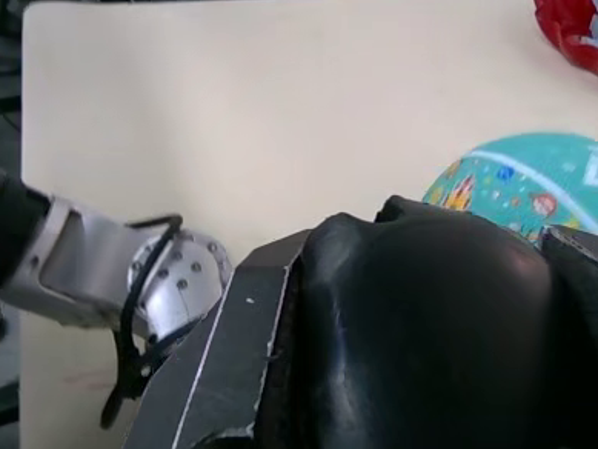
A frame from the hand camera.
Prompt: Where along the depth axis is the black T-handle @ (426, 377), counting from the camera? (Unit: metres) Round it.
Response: 0.07 m.

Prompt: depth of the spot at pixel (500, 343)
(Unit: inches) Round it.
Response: 3 in.

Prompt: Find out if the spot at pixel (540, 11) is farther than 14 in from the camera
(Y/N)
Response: Y.

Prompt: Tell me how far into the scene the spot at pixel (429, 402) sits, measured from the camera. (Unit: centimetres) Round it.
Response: 7 cm.

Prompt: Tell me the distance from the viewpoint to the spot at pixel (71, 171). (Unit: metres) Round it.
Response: 0.52 m.

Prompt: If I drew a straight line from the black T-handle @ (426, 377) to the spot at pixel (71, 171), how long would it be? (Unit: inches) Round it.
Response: 20 in.

